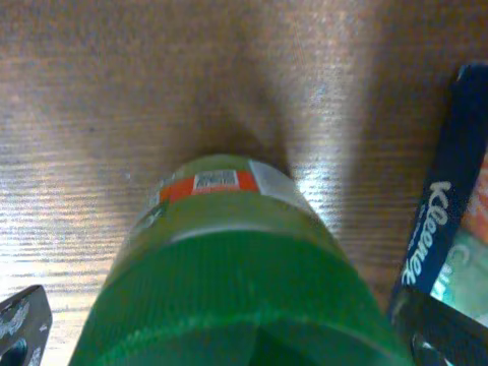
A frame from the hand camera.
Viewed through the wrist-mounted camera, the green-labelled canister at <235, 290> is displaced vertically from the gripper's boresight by 0.036 meters up.
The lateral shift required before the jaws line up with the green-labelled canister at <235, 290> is 0.002 meters right.
